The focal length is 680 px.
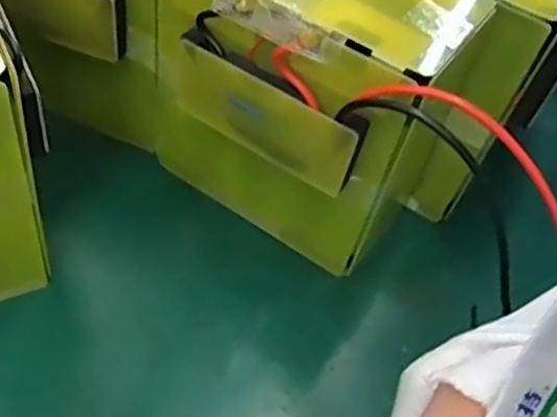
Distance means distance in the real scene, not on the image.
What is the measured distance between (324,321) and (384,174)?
0.306 ft

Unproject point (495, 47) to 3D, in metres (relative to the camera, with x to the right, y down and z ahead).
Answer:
(0.100, -0.074, 0.335)

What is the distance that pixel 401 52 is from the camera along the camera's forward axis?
0.953 feet

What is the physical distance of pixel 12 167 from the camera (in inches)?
10.94

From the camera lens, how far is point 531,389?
0.16m

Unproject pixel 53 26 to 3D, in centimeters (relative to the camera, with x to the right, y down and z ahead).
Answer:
(-12.1, -9.7, 36.1)

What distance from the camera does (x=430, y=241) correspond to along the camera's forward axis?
1.361 ft

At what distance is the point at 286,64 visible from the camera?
0.31 meters

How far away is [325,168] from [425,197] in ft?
0.40

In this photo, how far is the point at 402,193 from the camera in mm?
424

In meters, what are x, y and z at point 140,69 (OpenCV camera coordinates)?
(-0.078, -0.078, 0.382)

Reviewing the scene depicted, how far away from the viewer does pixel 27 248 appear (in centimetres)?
32.4

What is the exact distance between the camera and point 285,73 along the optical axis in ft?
1.02

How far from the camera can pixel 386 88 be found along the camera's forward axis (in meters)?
0.28

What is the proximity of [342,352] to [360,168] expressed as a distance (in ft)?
0.33

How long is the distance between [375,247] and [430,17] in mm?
149

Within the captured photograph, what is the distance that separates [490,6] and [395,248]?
0.480 ft

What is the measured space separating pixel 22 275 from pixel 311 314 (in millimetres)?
156
